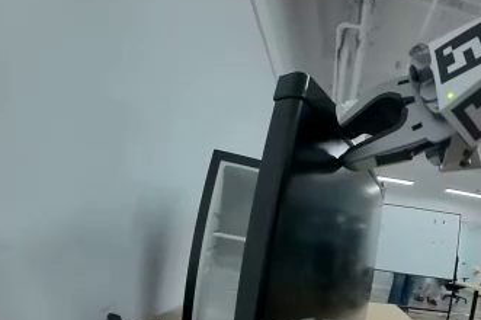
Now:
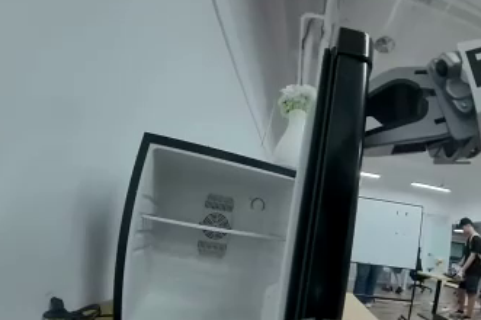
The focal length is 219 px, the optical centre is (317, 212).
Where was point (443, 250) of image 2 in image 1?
[479, 259]
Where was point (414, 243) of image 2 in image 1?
[452, 252]
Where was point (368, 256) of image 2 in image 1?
[404, 266]
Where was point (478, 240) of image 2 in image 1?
out of view
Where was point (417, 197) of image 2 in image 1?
[454, 204]
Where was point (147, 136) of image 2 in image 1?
[217, 153]
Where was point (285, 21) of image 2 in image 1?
[319, 31]
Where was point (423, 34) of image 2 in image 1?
hidden
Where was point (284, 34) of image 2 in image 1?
[317, 44]
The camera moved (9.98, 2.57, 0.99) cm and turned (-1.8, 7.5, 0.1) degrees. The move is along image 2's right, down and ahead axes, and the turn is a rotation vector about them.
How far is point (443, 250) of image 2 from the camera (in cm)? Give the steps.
Same point in image 1: (479, 259)
Lens distortion: too large to triangulate
Depth by eye: about 534.6 cm
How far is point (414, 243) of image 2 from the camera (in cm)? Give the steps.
Same point in image 1: (452, 252)
Lens distortion: too large to triangulate
Depth by eye: about 294.2 cm
